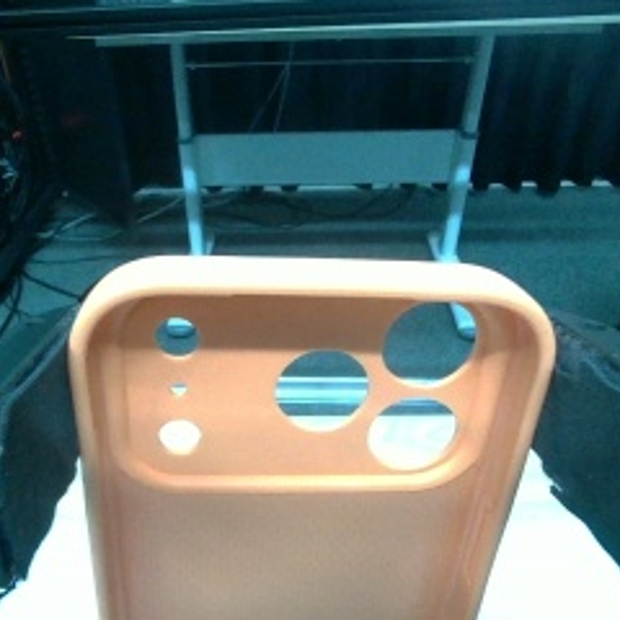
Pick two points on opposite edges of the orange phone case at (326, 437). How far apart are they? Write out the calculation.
Physical size ≈ 7.1 cm
Endpoints: (78, 437), (530, 437)
Size in the image = 530 - 78 = 452 px
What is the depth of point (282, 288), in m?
0.080
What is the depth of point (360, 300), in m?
0.087
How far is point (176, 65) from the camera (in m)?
1.396
